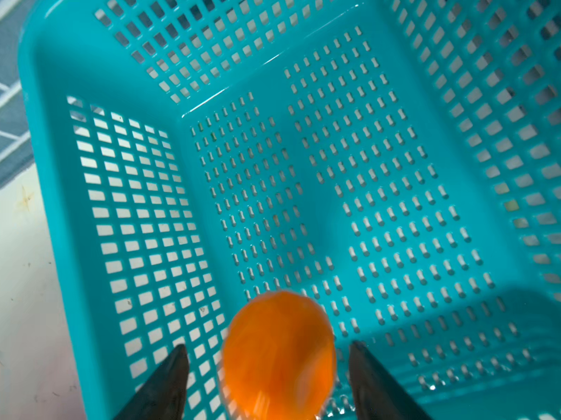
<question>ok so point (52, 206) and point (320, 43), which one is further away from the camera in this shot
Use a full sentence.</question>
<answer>As for point (52, 206) and point (320, 43), the farther away is point (320, 43).</answer>
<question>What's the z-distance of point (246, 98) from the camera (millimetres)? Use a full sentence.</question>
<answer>From the look of it, point (246, 98) is 210 millimeters from the camera.</answer>
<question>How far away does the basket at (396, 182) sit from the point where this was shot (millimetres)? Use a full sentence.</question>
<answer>The distance between the camera and the basket at (396, 182) comes out to 180 millimeters.</answer>
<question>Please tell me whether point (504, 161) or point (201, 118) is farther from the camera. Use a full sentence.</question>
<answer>Between point (504, 161) and point (201, 118), the one lying at greater depth is point (201, 118).</answer>
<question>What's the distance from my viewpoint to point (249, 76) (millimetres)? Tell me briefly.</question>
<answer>Measured from the camera, point (249, 76) is 210 millimeters away.</answer>
